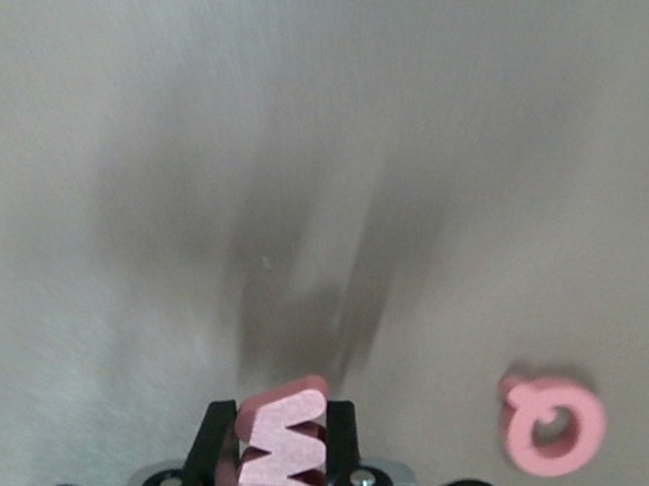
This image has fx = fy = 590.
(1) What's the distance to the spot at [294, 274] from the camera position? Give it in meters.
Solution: About 0.177 meters.
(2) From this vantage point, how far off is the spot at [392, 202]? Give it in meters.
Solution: About 0.176 meters.
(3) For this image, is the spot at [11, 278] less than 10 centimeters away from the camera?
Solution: No.
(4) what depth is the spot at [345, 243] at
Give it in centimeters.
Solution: About 17.7 centimeters.
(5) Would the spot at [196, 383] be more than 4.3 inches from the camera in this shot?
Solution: Yes.
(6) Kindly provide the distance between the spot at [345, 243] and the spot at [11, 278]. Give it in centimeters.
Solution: About 9.7 centimeters.
